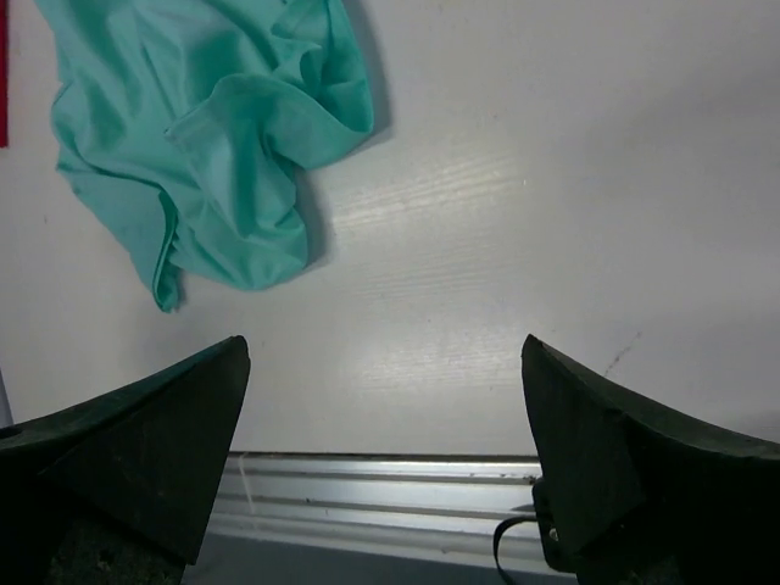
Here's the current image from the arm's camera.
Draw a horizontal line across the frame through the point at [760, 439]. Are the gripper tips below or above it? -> The gripper tips appear above the point at [760, 439] in the frame.
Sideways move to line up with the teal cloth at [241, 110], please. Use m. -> For the fingers to line up with the teal cloth at [241, 110], the hand should shift 0.116 m left.
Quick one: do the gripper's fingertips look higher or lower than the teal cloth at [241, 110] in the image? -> In the image, the gripper's fingertips appear lower than the teal cloth at [241, 110].
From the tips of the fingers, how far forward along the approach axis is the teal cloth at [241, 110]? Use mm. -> The approach-axis offset between the TCP and the teal cloth at [241, 110] is 252 mm.
